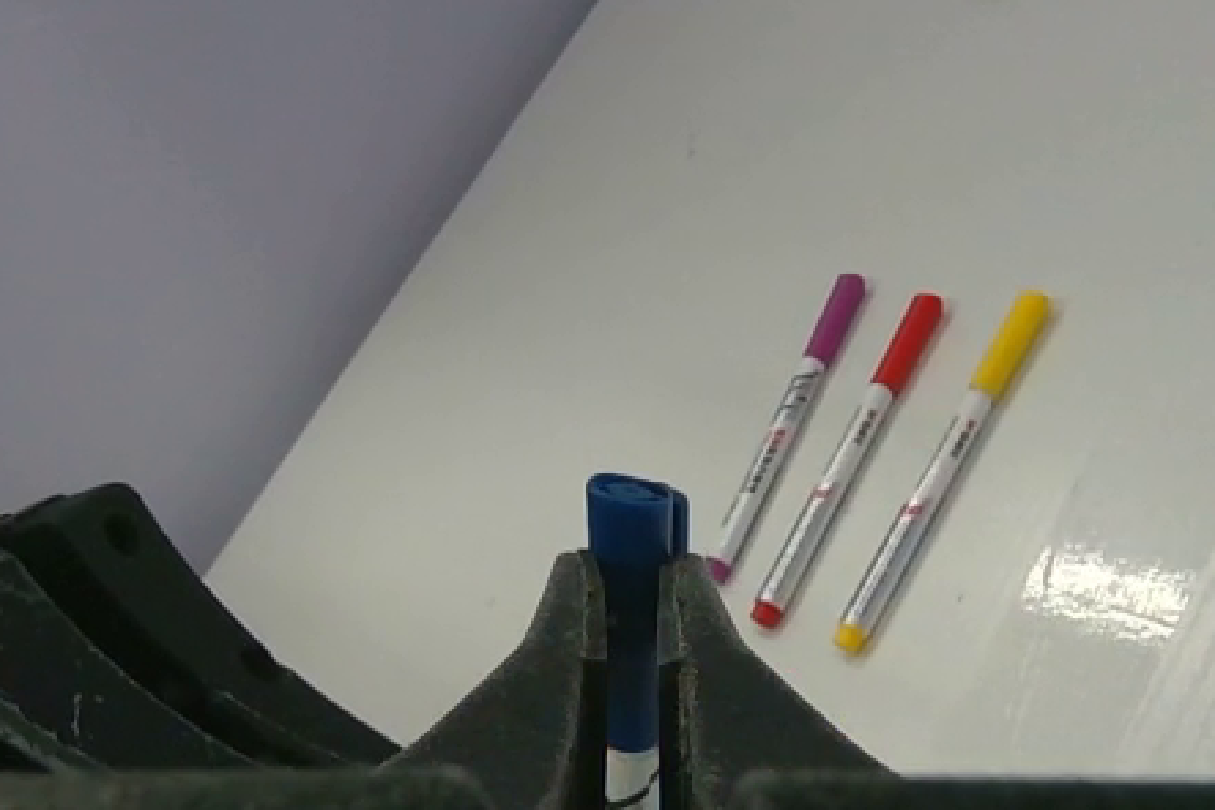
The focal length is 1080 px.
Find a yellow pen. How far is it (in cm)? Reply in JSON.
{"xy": [1000, 365], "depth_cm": 37.6}
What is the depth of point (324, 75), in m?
0.731
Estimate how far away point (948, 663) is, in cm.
33.6
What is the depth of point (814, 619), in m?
0.379
